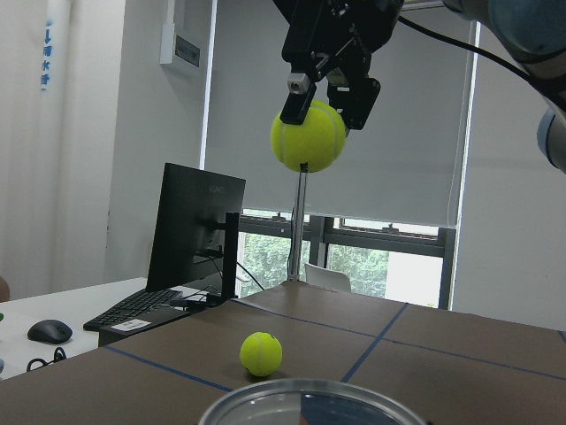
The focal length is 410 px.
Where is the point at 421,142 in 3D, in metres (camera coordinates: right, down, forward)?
(0.813, -0.424, 2.415)

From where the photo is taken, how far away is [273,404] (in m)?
0.485

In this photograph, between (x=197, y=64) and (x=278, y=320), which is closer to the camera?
(x=278, y=320)

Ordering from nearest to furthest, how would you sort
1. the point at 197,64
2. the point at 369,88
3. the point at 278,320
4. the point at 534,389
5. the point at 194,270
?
1. the point at 369,88
2. the point at 534,389
3. the point at 278,320
4. the point at 194,270
5. the point at 197,64

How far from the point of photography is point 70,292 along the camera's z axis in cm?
139.5

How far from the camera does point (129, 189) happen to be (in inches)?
92.74

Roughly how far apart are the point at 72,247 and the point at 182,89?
1.196m

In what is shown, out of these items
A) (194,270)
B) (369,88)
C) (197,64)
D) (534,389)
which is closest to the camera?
(369,88)

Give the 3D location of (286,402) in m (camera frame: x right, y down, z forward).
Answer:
(0.005, 0.224, 0.489)

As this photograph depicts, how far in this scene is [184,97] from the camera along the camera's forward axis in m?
2.719

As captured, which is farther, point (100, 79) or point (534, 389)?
point (100, 79)

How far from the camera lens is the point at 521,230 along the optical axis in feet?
7.262

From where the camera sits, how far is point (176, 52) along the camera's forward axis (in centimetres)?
253.7

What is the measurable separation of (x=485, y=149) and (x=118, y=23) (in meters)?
2.127

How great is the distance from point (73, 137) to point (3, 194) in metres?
0.549

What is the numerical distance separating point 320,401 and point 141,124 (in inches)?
87.71

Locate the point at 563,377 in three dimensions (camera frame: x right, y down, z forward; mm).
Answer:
(526, 306, 763)

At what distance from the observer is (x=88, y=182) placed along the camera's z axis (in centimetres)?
228.8

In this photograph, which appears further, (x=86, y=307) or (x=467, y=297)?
(x=467, y=297)

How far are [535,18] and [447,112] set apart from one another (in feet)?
7.399

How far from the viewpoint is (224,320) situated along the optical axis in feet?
3.031

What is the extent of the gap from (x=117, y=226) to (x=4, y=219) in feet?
2.326

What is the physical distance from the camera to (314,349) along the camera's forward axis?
0.796 m
